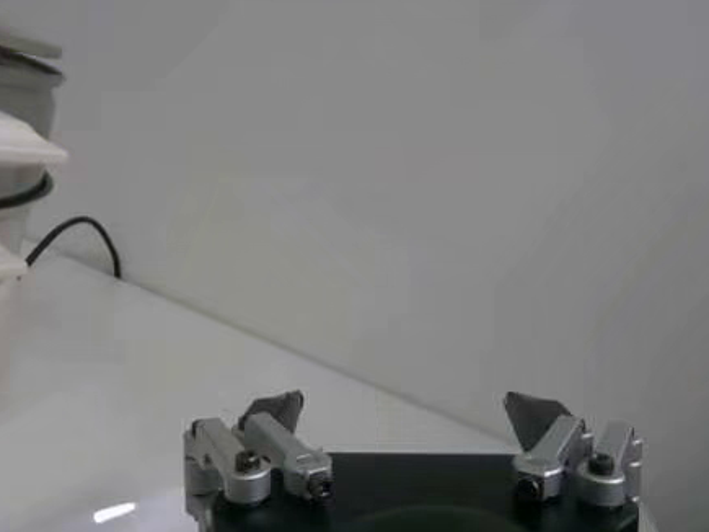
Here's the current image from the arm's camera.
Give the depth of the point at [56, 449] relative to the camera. 34.7 cm.
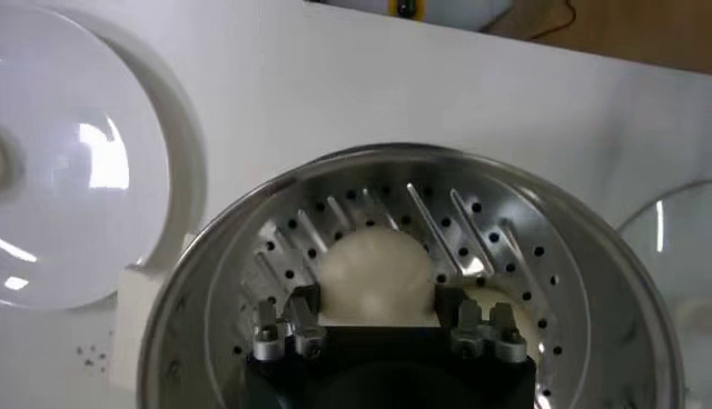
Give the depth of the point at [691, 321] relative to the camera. 40.6 cm.
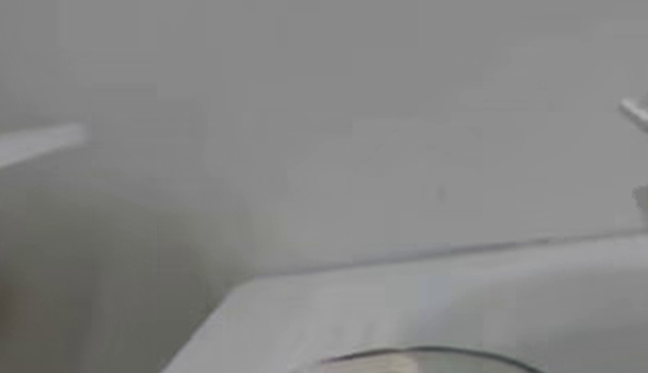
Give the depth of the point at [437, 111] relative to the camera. 71.2 cm.
